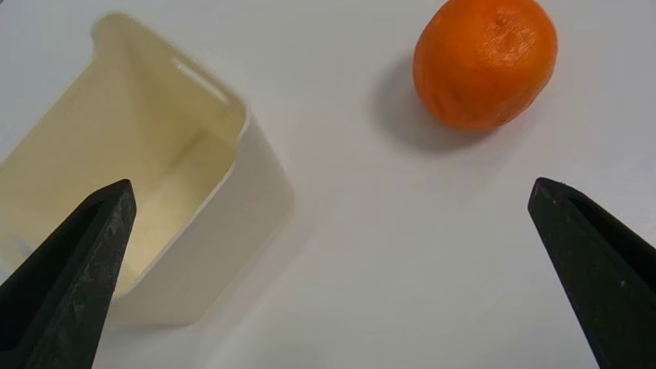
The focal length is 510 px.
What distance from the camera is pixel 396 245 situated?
0.303m

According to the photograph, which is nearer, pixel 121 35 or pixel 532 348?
pixel 121 35

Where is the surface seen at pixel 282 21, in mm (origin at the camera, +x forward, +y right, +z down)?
(365, -33, -115)

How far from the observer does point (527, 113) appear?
317mm

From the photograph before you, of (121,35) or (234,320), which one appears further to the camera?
(234,320)

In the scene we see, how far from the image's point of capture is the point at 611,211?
293mm

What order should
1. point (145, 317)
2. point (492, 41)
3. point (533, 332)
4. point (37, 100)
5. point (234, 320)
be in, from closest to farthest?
1. point (145, 317)
2. point (492, 41)
3. point (533, 332)
4. point (234, 320)
5. point (37, 100)

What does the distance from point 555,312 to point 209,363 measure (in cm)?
19.7

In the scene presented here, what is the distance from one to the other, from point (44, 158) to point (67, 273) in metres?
0.196

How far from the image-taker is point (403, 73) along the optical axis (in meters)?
0.338

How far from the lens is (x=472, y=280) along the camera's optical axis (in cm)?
29.1

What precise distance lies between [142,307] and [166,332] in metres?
0.088

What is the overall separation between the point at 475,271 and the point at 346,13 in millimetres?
193

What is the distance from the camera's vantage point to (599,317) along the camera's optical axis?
0.098 meters

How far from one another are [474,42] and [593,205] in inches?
6.54

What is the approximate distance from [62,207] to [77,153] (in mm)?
34

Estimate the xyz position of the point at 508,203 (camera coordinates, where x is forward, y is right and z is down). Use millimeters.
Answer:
(302, 103, 12)

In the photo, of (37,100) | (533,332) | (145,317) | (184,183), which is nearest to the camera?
(145,317)

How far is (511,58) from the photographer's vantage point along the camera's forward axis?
25.6cm

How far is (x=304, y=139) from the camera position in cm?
33.3

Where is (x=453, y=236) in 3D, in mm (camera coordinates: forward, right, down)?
(300, 72, 30)

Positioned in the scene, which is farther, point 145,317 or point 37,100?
point 37,100

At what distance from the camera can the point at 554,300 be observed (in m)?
0.281
